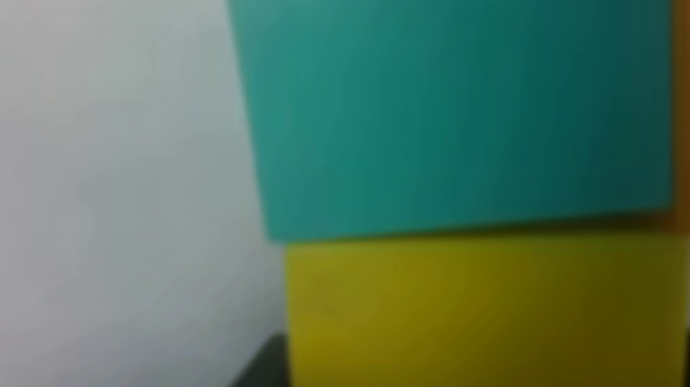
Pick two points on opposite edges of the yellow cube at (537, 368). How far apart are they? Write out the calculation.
True size ≈ 4.2 cm
Edges: (291, 368), (684, 368)
Size in the image = 684 - 291 = 393 px
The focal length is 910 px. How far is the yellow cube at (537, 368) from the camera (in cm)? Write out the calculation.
Distance = focal length * true size / size in the image = 910 * 4.2 / 393 = 9.7 cm
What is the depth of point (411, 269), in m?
0.094
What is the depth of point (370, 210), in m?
0.089
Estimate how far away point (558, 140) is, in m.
0.088
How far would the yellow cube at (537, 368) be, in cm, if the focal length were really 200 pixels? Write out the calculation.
Distance = focal length * true size / size in the image = 200 * 4.2 / 393 = 2.1 cm
